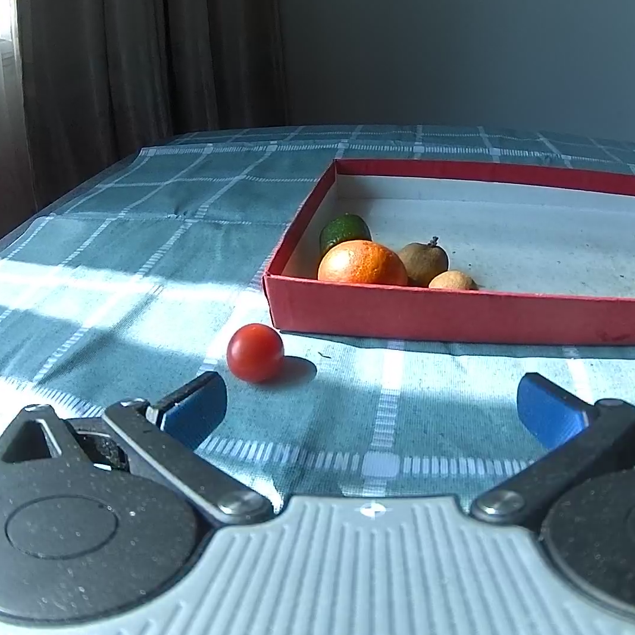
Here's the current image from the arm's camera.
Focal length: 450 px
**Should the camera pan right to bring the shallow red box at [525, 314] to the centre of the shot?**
yes

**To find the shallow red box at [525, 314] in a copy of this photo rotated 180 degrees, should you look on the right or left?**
left

